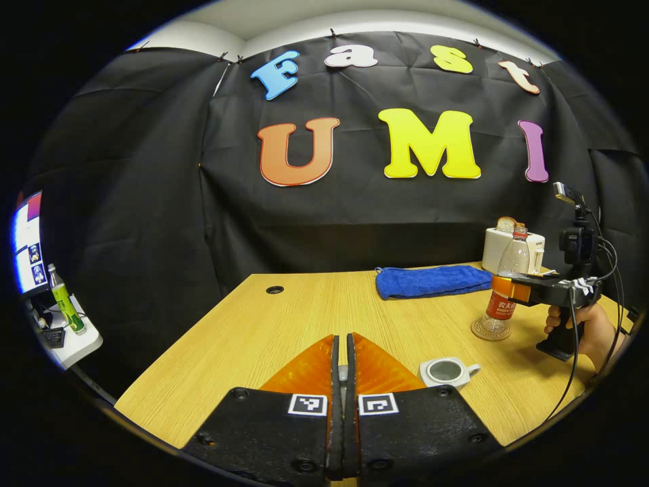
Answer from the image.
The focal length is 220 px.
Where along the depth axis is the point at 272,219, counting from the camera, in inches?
28.5 inches

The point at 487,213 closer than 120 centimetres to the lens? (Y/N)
Y

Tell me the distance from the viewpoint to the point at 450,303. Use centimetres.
43.6 centimetres

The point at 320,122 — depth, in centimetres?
67.3 centimetres

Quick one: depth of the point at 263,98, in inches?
27.3 inches

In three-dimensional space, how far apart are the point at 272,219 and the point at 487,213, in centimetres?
75.2 centimetres

